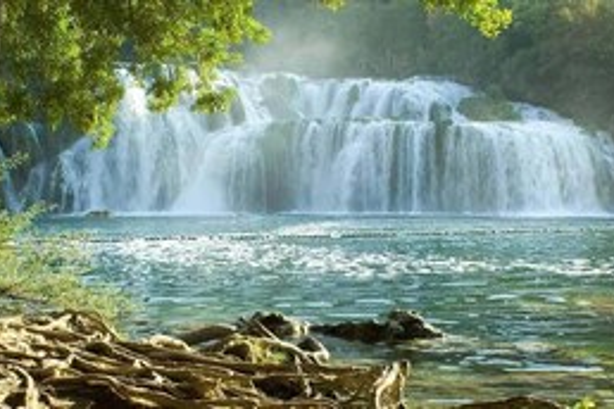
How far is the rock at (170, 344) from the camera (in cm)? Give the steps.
Edges: (142, 340), (192, 349)
Real size ≈ 42.3 cm
Apparent size = √((192 - 142)² + (349 - 340)²) = 51 px
Focal length ≈ 1260 px
Distance from the camera = focal length · real size / apparent size = 1260 · 42.3 / 51 = 1045.1 cm
